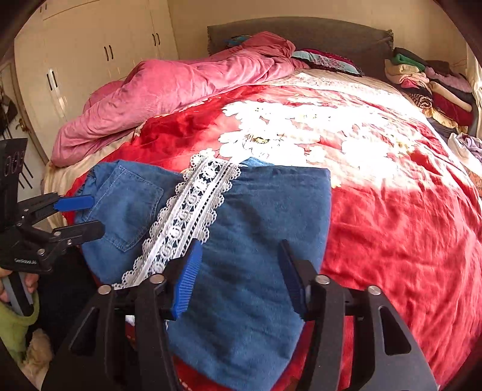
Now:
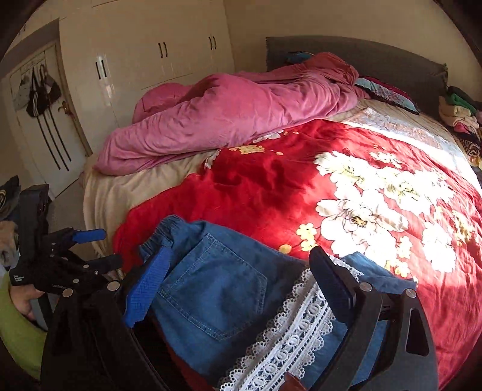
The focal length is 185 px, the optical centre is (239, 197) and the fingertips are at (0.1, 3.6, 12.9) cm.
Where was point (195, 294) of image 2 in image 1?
[108, 213]
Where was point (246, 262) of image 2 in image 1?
[148, 181]
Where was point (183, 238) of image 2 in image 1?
[102, 174]
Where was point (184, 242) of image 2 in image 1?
[104, 177]
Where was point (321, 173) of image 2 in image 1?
[227, 114]
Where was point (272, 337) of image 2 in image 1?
[155, 231]
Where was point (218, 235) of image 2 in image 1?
[129, 167]
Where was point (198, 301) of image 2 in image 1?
[109, 218]
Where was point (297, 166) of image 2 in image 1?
[205, 114]
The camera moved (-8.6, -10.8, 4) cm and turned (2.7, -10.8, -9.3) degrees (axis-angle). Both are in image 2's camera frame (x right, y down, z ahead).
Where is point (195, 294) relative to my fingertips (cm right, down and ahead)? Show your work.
Same point in image 1: (108, 213)
Lens distortion: too large to triangulate
Depth by eye: about 19.1 cm
Right of the camera: about -5.1 cm
Down from the camera: about 11.3 cm
Offset = (right, down, depth) - fingertips = (-5.1, 11.3, 19.1) - (0.1, 3.6, 12.9) = (-5.2, 7.7, 6.2) cm
If I closed now, would that point be between the fingertips? no
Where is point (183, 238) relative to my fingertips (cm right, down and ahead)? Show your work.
Same point in image 1: (102, 174)
Lens distortion: too large to triangulate
Depth by eye: about 23.0 cm
Right of the camera: about -7.3 cm
Down from the camera: about 5.3 cm
Offset = (right, down, depth) - fingertips = (-7.3, 5.3, 23.0) - (0.1, 3.6, 12.9) = (-7.4, 1.7, 10.1) cm
If I closed now, would that point be between the fingertips? no
